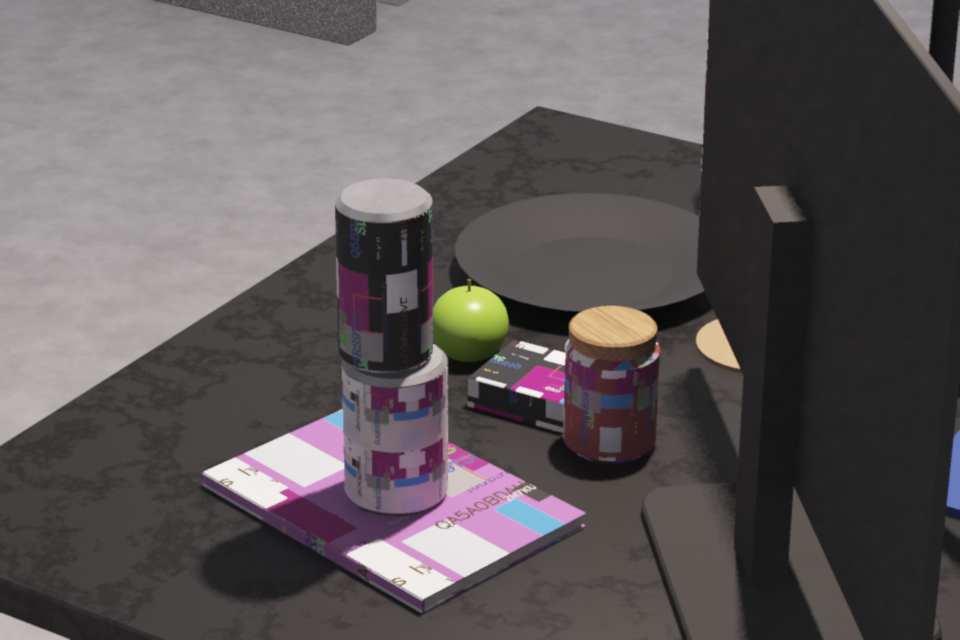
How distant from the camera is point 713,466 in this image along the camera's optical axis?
6.176 feet

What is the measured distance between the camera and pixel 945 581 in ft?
5.724

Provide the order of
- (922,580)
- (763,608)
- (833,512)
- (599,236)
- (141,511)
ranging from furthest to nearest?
(599,236)
(141,511)
(763,608)
(833,512)
(922,580)

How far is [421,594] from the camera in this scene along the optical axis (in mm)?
1707

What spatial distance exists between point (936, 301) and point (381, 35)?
11.021ft

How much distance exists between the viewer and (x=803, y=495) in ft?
5.479

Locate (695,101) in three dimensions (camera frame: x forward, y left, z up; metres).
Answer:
(4.364, -0.370, 0.375)

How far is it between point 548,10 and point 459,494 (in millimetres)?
3027

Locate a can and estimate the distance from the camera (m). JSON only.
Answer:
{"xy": [396, 437], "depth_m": 1.762}

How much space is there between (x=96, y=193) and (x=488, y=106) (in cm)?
72.0

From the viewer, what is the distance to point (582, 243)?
221.6 centimetres

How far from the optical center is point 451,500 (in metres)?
1.816

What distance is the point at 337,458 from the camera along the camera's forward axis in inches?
73.54

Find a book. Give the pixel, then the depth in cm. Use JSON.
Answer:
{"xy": [395, 548], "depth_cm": 175.8}

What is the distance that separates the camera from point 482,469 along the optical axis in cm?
185.5

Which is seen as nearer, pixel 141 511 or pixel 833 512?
pixel 833 512

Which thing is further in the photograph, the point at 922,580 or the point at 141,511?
the point at 141,511

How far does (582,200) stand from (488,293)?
0.270 m

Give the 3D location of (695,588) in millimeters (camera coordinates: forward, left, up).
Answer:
(1717, -145, -181)
